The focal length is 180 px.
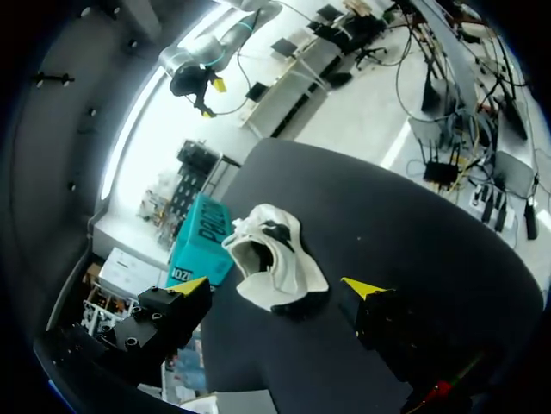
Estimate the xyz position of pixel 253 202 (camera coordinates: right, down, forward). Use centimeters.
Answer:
(-7.8, -3.2, 62.7)

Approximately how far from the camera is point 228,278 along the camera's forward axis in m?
0.515

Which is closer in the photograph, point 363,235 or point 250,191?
point 363,235

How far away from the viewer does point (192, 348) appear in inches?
66.30

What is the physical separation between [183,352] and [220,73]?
421.0 centimetres

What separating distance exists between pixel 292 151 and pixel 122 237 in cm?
379.2

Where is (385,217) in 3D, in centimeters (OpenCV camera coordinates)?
(15.2, 0.9, 22.1)

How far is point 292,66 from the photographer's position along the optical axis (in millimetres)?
2142

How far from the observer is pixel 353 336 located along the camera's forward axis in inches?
6.83

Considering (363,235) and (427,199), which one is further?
(363,235)

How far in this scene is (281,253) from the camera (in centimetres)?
25.0

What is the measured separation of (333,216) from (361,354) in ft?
0.743

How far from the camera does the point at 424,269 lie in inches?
5.75

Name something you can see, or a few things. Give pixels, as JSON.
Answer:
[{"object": "sneaker", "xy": [274, 260]}]

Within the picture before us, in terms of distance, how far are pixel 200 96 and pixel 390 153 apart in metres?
1.245

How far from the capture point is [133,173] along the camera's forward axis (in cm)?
264.9

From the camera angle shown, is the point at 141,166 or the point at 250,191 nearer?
the point at 250,191

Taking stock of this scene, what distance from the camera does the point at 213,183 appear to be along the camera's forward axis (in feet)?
10.558
